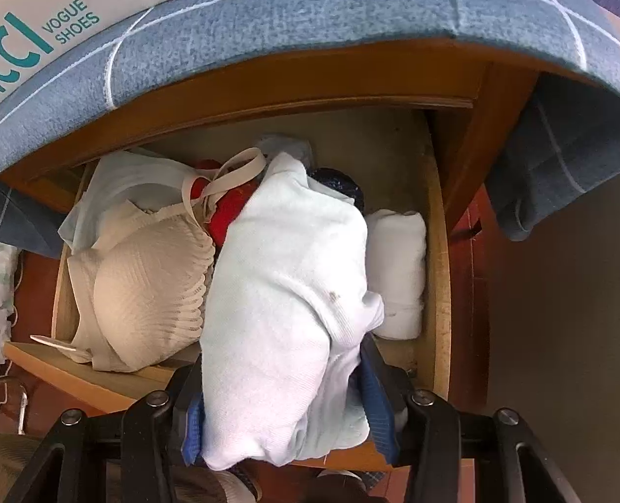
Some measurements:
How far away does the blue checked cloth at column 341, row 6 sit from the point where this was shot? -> 4.9 cm
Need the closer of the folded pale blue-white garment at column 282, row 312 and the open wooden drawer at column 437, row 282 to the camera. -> the folded pale blue-white garment
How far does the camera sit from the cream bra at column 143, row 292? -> 20.5 cm
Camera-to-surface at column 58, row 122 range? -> 7.1 cm
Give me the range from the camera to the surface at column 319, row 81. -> 12.9 cm
